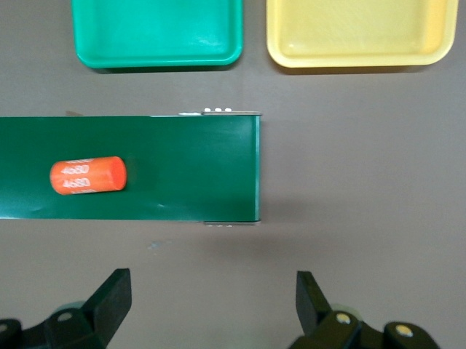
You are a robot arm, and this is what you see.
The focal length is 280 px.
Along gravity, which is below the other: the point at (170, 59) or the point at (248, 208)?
The point at (170, 59) is lower.
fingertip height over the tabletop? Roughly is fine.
The tips are 31 cm up.
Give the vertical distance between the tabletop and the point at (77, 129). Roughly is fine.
It's 7 cm up.
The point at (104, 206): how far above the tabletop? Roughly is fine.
Its height is 7 cm.
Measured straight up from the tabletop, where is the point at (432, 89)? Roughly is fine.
It's 0 cm up.
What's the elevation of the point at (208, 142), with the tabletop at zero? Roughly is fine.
It's 7 cm up.
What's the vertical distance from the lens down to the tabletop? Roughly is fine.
It's 46 cm up.
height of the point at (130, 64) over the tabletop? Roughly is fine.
Its height is 2 cm.
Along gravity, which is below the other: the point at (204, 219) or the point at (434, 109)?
It's the point at (434, 109).
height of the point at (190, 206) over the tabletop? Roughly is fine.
Its height is 7 cm.
